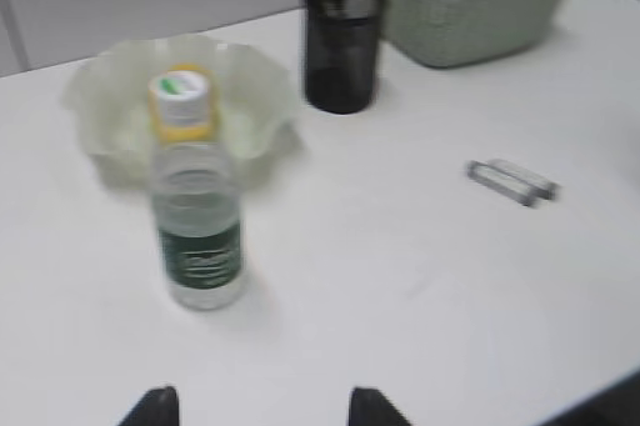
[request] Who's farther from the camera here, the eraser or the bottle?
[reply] eraser
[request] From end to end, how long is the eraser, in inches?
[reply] 3.0
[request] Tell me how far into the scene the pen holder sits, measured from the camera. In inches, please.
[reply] 23.2
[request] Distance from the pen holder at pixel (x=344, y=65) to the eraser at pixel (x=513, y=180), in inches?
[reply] 7.4
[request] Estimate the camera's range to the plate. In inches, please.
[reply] 23.3
